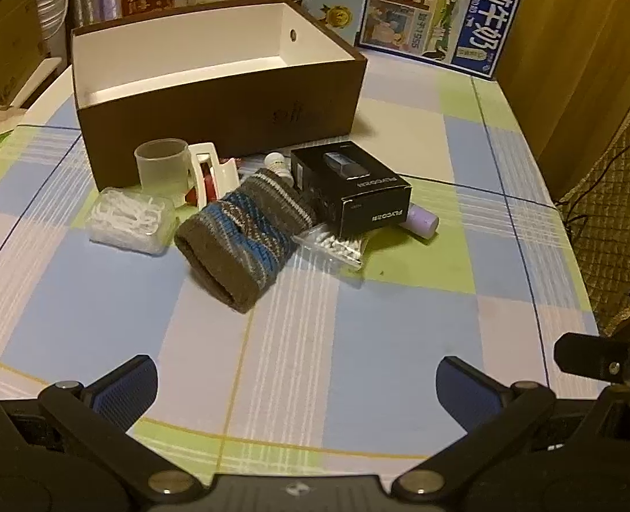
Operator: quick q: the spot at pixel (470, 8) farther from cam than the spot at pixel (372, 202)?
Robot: Yes.
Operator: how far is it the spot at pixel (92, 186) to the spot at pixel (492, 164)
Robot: Around 543 mm.
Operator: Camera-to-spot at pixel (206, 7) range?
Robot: Around 555 mm.
